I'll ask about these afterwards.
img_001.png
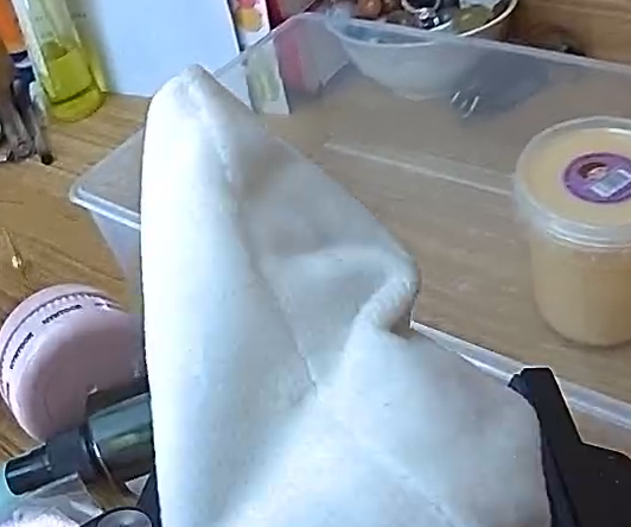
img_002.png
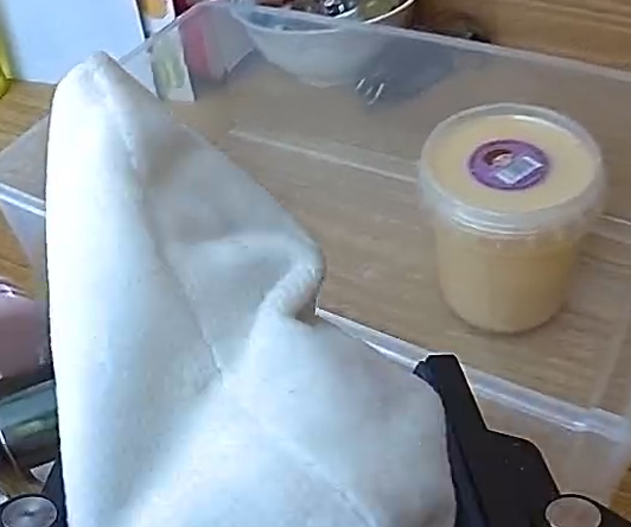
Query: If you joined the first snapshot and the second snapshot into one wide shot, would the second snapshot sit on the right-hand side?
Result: Yes
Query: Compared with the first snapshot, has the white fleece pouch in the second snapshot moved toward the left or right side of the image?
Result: Left
